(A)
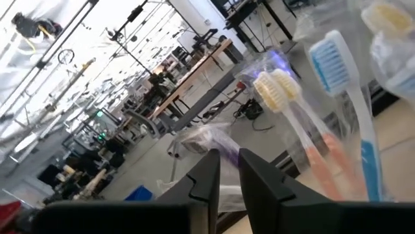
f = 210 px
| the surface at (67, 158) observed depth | 15 ft |
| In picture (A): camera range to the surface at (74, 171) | 14 ft |
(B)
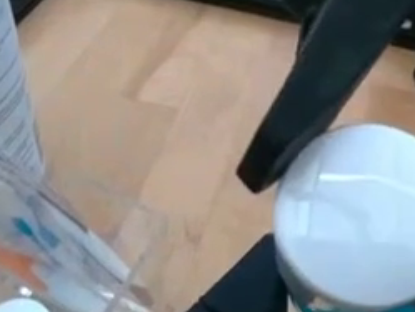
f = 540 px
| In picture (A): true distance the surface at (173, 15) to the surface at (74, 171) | 12 ft |
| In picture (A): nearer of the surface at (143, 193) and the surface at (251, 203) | The surface at (251, 203) |
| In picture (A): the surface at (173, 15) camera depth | 12 ft |
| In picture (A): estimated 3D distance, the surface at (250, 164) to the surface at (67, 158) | 18 ft |
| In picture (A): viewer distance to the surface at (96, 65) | 13 ft |
